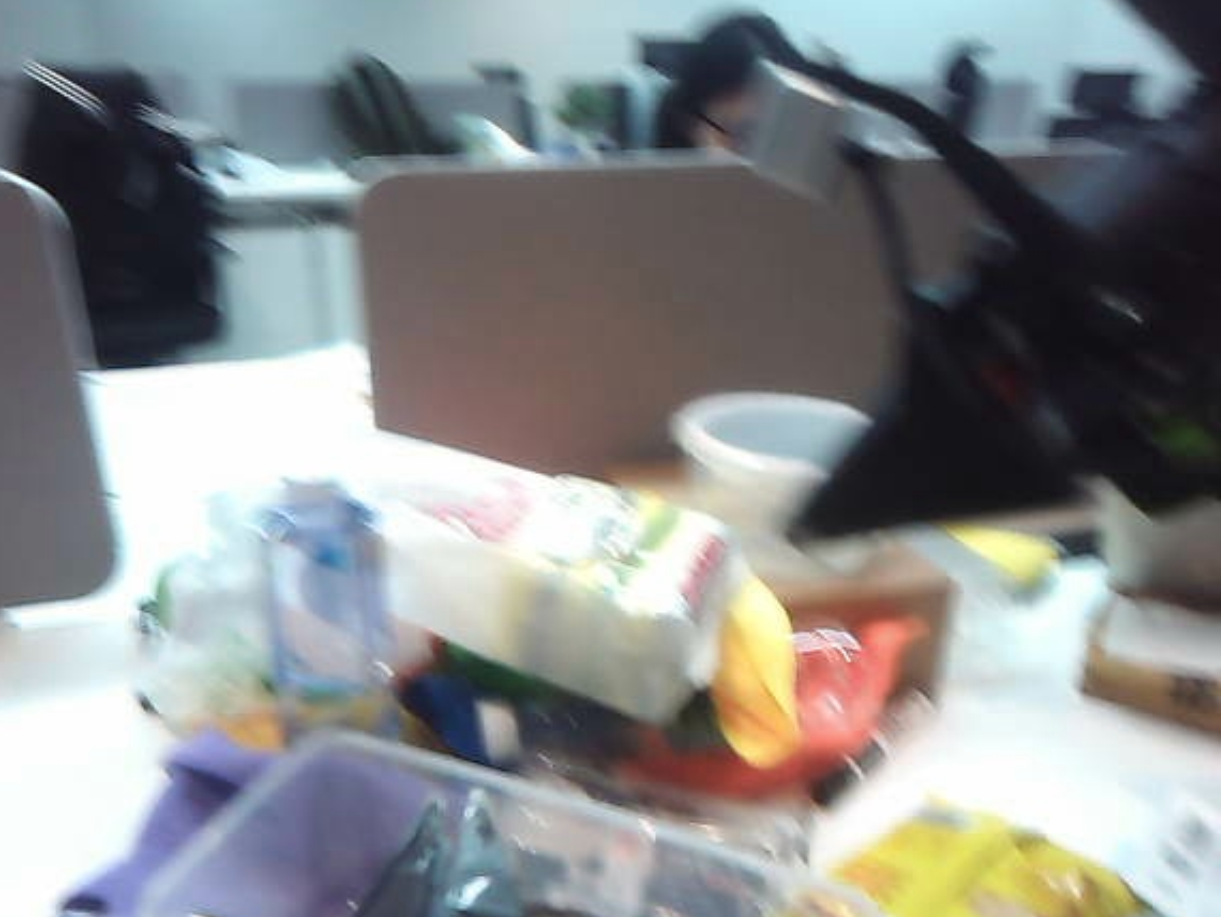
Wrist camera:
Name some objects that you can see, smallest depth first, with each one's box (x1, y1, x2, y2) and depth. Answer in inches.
1. white tissue package: [383, 467, 739, 724]; 18.8 in
2. red plastic bag: [619, 619, 925, 797]; 24.3 in
3. cardboard box: [1082, 598, 1221, 735]; 25.5 in
4. cardboard box: [608, 461, 958, 698]; 26.0 in
5. black backpack: [17, 64, 221, 366]; 124.1 in
6. black backpack: [332, 56, 458, 156]; 157.7 in

